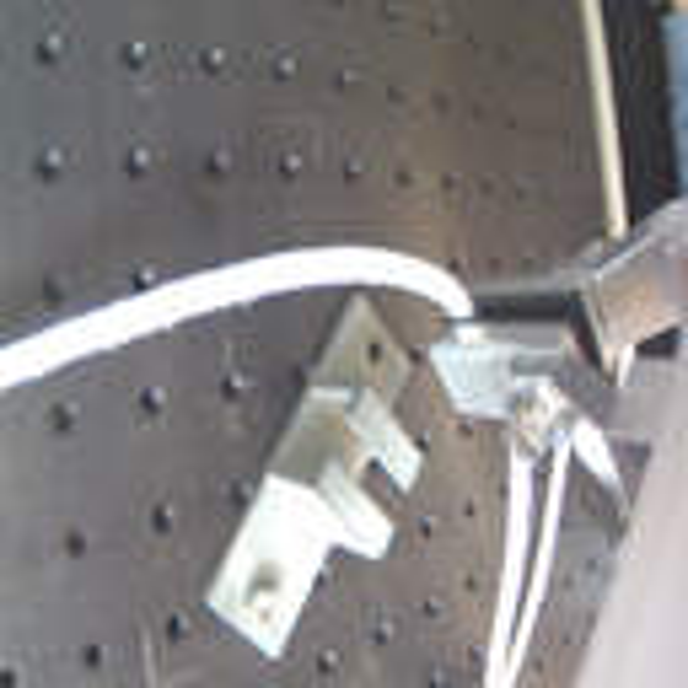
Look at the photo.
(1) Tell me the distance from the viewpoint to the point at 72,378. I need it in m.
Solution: 0.137m
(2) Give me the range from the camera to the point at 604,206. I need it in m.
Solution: 0.299m
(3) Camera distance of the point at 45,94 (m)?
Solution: 0.133m
